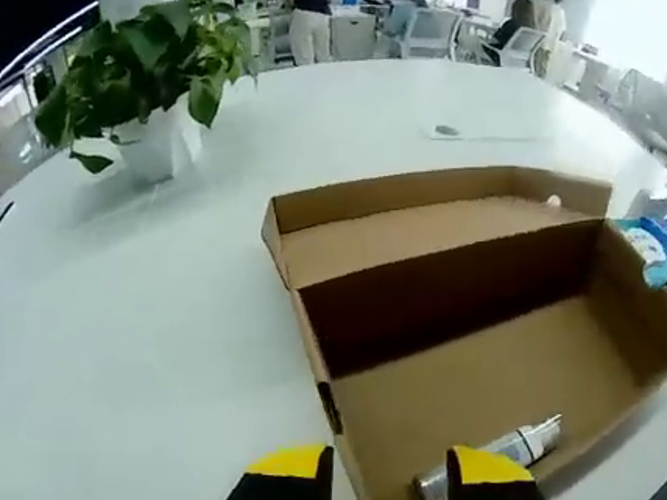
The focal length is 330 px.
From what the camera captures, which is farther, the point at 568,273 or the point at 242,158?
the point at 242,158

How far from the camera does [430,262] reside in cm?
21.7

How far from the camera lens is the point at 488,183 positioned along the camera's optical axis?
373 mm

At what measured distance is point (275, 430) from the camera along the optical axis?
8.66 inches

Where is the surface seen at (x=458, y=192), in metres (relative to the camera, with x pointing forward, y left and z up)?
(0.369, -0.146, 0.072)

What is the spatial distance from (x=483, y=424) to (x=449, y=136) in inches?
18.54

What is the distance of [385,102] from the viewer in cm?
64.3

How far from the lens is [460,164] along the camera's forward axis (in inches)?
17.98

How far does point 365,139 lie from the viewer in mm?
517

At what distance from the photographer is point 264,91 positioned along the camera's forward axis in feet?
2.462

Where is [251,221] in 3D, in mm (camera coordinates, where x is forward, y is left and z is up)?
(389, 99, 35)

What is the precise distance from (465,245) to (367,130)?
388 mm

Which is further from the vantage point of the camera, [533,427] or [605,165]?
[605,165]

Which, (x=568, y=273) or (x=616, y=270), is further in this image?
(x=568, y=273)

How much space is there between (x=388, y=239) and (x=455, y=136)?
1.217 feet

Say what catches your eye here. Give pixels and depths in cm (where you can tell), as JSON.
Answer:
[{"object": "silver tube", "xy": [513, 447], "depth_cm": 16.3}, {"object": "brown cardboard shoe box", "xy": [501, 360], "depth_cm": 23.8}, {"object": "potted plant", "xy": [142, 78]}]

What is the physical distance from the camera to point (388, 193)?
35.3 centimetres

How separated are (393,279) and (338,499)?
0.527 feet
